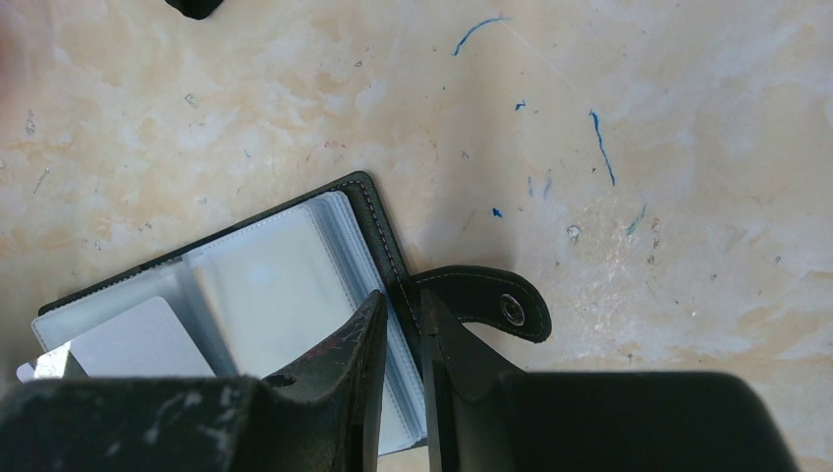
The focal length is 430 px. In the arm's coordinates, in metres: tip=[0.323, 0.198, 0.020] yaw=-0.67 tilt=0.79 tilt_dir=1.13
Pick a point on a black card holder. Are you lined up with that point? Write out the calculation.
Black card holder: pixel (490, 297)
Where the gripper would land if it went straight down: (406, 295)
Offset right in the picture ≈ 0.029 m
Offset up in the picture ≈ 0.002 m
Picture right, in the arm's axes = (cos(yaw), sin(yaw)) = (cos(-0.67), sin(-0.67)) = (0.784, -0.621)
Picture up, in the arm's axes = (-sin(yaw), cos(yaw)) = (0.621, 0.784)
Move = offset right · picture right + offset up · picture up = 0.029 · (0.784, -0.621) + 0.002 · (0.621, 0.784) = (0.024, -0.016) m
Goal = tip + move = (0.323, 0.198) + (0.024, -0.016) = (0.347, 0.182) m
Length of the move = √(0.024² + (-0.016)²) = 0.029 m
Lined up (within 0.02 m)? 0.029 ≥ 0.02, so no
